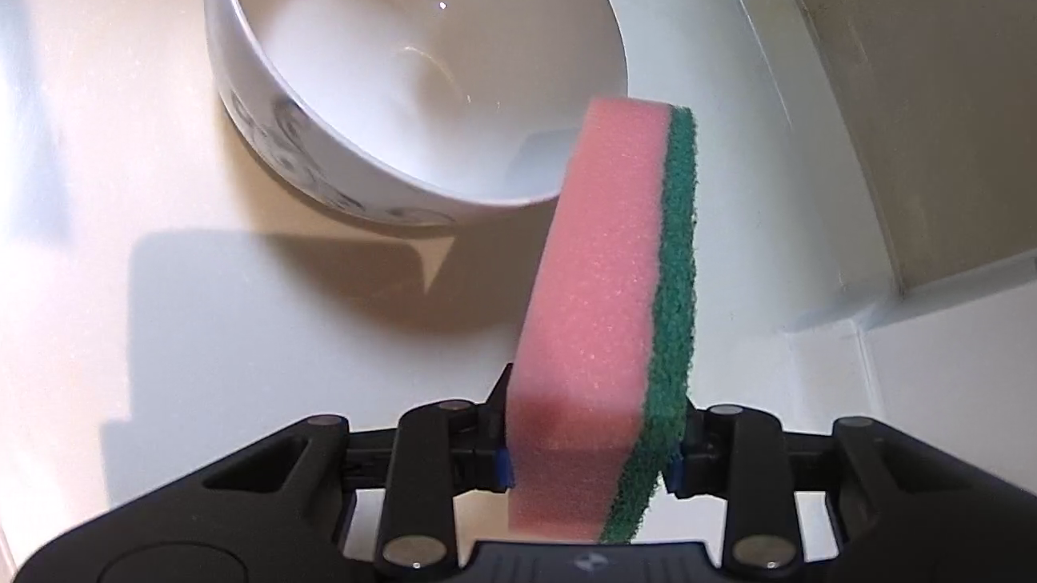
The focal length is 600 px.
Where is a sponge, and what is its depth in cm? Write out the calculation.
Position in the image: (614, 313)
Edges: (526, 312), (694, 329)
Apparent span = √((694 - 526)² + (329 - 312)²) = 169 px
True span ≈ 3.1 cm
Depth = focal length · true span / apparent span = 600 · 3.1 / 169 = 11.0 cm
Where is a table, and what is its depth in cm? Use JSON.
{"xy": [168, 329], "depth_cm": 15.0}
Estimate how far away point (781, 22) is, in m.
0.53
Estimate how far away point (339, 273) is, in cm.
20.1
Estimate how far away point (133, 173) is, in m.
0.15
